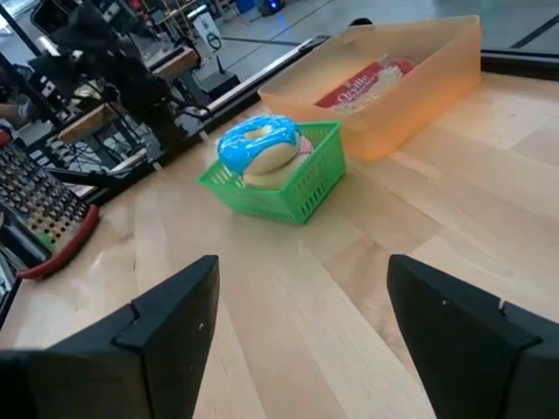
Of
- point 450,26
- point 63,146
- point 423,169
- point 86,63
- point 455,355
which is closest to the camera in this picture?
point 455,355

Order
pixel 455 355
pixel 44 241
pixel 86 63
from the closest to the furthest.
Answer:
1. pixel 455 355
2. pixel 86 63
3. pixel 44 241

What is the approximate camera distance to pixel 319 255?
0.335 meters

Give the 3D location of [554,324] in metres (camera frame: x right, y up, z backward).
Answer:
(0.048, -0.020, -0.066)

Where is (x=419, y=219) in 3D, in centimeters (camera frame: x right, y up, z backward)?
(11.4, -0.8, -31.0)

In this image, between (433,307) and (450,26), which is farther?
(450,26)

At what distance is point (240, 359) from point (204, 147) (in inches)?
18.07

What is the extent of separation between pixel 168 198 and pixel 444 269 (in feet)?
1.426

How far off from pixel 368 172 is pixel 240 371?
0.227 meters

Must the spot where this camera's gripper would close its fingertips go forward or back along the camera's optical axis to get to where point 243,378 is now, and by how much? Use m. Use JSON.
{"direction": "forward", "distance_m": 0.166}

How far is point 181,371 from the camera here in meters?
0.075

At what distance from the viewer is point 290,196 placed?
0.351 metres

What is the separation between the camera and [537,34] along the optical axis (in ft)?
6.544

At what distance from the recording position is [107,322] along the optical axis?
6.6cm

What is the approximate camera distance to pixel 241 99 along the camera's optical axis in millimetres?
734

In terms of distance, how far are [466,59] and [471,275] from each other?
0.252m

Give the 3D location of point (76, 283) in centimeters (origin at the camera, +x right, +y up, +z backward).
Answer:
(-28.5, -10.4, -52.3)

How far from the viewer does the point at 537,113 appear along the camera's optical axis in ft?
1.104

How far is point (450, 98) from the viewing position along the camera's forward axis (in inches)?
15.87

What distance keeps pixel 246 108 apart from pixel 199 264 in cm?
66.8

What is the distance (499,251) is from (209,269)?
0.231 meters

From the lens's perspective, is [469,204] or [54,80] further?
[54,80]

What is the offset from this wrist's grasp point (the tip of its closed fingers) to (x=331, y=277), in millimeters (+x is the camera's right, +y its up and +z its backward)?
(33, -38, -200)

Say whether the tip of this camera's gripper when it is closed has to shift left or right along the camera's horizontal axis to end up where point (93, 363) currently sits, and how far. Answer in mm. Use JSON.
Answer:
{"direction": "left", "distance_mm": 32}

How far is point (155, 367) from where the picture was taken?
2.48 inches

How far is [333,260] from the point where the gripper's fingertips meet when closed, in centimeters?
21.9

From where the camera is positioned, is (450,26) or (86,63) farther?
(86,63)
